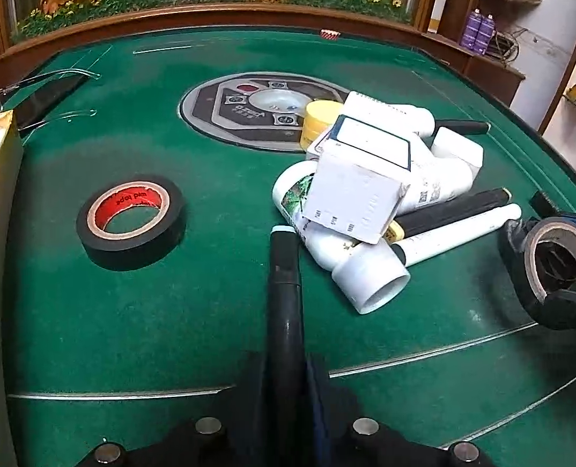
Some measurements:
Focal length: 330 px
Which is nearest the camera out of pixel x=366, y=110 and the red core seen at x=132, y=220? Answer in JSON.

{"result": "pixel x=366, y=110"}

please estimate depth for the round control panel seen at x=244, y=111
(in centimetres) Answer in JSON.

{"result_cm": 28.5}

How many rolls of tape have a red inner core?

One

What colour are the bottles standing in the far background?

Purple

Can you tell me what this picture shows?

A green-topped table holds rolls of black tape, a pile of white containers and a small box, some pens or markers, and a round panel set into the surface.

